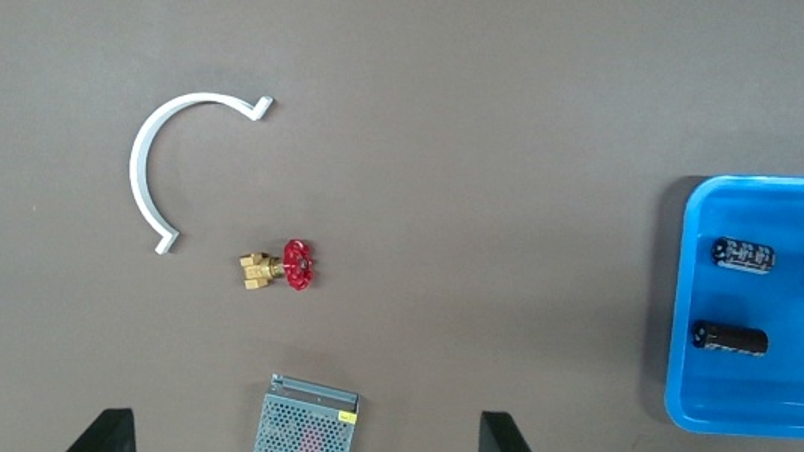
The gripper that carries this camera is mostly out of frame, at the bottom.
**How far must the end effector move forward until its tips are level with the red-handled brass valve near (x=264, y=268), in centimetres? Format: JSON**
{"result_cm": 44.2}

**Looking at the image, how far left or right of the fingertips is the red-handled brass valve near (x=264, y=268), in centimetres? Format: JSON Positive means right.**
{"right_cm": -7.3}

